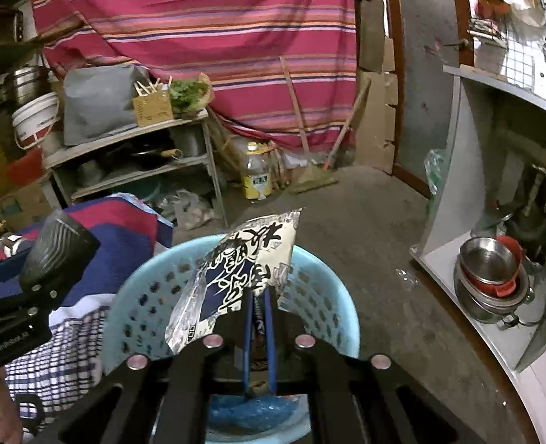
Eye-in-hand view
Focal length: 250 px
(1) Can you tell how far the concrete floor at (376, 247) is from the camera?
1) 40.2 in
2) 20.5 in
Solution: 1) 40.2 in
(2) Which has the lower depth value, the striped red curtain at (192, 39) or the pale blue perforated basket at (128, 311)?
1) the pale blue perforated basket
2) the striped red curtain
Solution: 1) the pale blue perforated basket
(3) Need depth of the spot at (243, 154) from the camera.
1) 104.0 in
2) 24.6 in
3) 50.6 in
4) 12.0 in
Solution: 3) 50.6 in
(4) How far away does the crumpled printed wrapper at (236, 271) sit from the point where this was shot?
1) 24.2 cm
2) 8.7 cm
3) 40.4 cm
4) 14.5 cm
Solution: 4) 14.5 cm
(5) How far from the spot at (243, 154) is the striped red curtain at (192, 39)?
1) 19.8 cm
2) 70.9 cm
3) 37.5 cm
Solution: 2) 70.9 cm
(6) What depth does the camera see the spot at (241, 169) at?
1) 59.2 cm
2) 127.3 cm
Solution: 2) 127.3 cm
